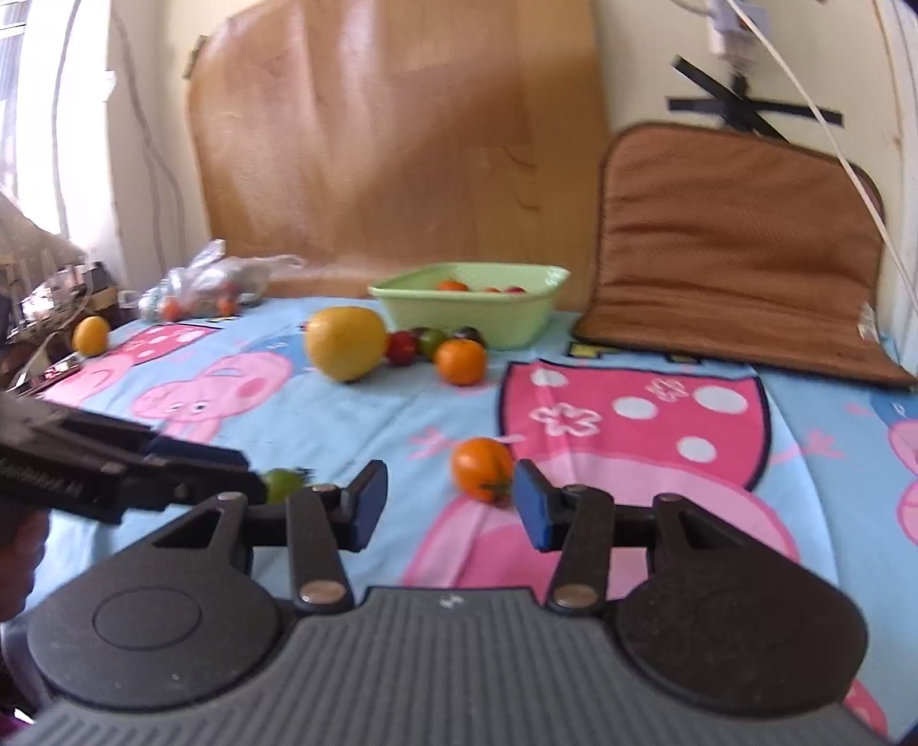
Q1. In the picture, is the cartoon-print cloth seen at (601, 428) further left or further right than the green tomato seen at (428, 343)?
A1. Right.

Q2. To place the cartoon-print cloth seen at (601, 428) at the orange seen at (460, 361), which direction across the image would it travel, left or right?
A2. Left.

Q3. To get the brown cushion seen at (738, 247) over to the green tomato seen at (428, 343), would it have to go right or left in the image?
A3. Left.

Q4. The cartoon-print cloth seen at (601, 428) is staying where it is; to get the brown cushion seen at (738, 247) there, must it go farther from the camera or closer to it?
A4. Closer.

Q5. Is a finger opening of 0.7 inches wide enough for the orange seen at (460, 361)? True or false?
A5. False.

Q6. Compared to the cartoon-print cloth seen at (601, 428), is the brown cushion seen at (738, 247) down or up on screen?
A6. Up.

Q7. Which vertical direction in the frame gets the brown cushion seen at (738, 247) over to the orange seen at (460, 361)?
A7. Down.

